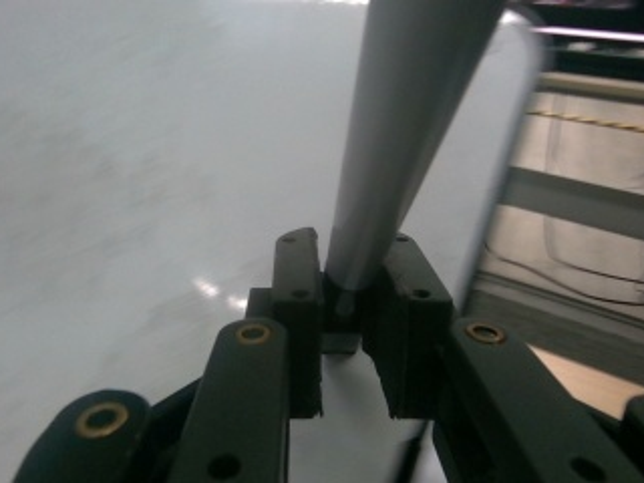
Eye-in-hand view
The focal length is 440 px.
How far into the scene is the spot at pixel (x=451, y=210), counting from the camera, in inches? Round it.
5in
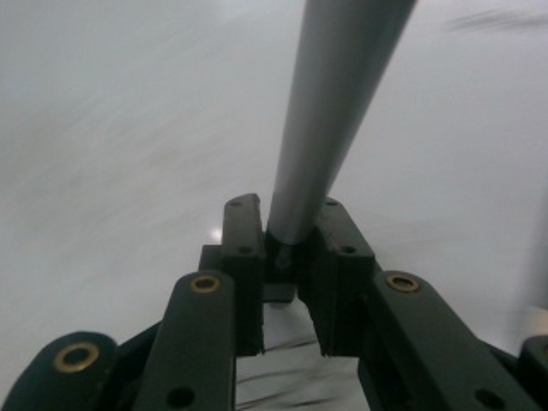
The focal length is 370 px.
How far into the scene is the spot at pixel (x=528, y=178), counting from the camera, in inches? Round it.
4in
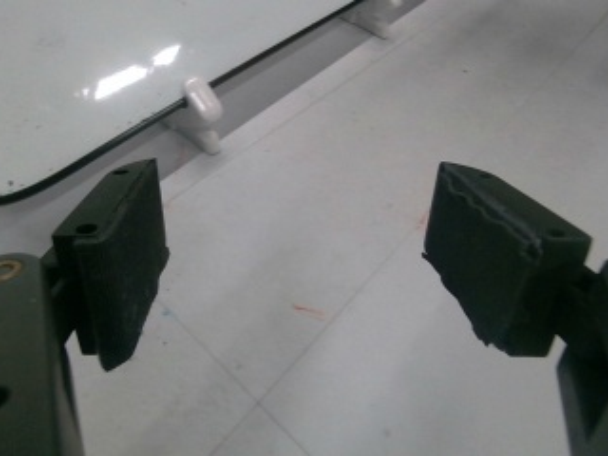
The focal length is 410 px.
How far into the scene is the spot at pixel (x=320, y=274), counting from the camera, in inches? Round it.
7in
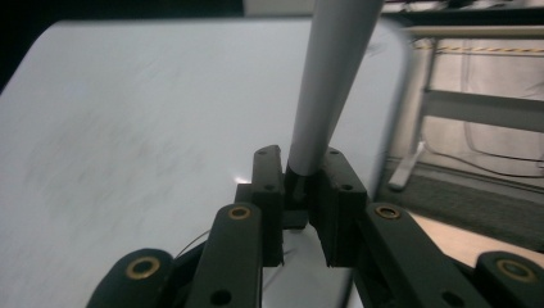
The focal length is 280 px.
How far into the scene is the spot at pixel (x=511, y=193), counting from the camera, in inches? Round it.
50in
